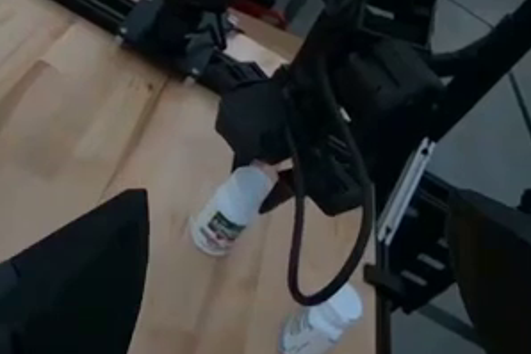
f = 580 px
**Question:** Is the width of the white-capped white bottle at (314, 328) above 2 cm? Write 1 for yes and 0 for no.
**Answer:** 1

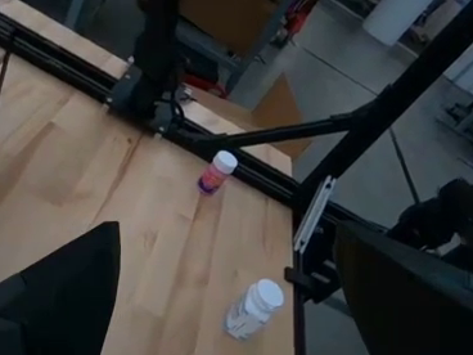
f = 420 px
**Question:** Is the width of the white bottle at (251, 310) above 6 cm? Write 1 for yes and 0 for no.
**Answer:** 0

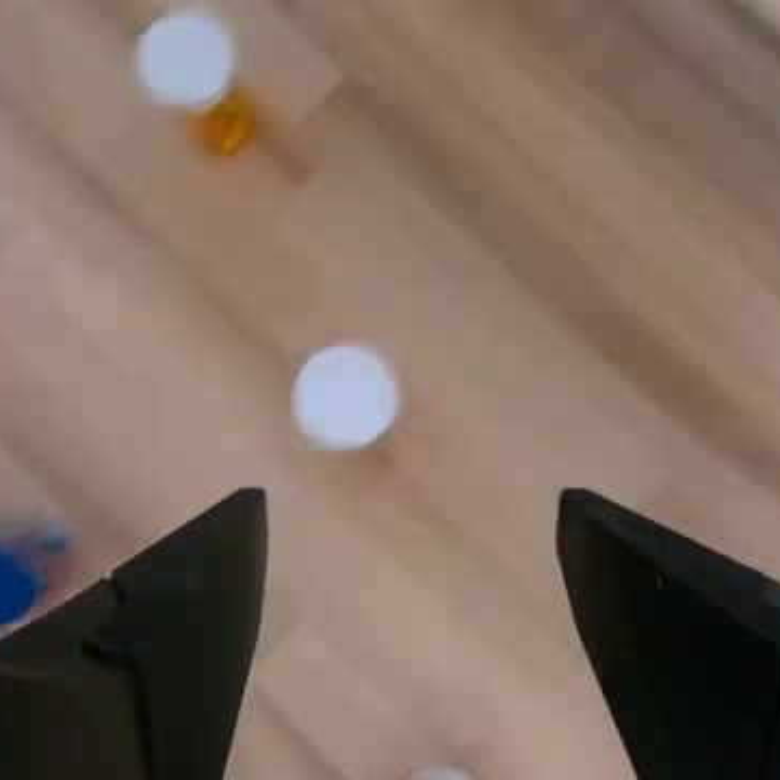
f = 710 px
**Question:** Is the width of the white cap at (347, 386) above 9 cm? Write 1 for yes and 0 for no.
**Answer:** 0

